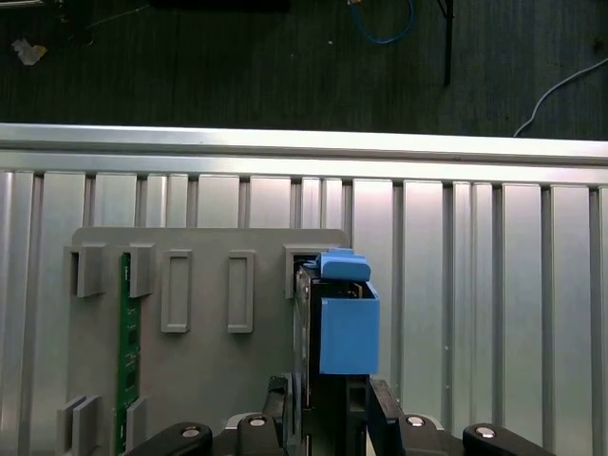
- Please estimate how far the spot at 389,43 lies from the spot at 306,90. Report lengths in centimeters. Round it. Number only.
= 30
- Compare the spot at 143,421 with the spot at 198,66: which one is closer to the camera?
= spot at 143,421
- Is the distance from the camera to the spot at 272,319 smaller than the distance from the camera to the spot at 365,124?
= Yes.
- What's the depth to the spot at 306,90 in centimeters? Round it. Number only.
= 113
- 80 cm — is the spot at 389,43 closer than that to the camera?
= No.
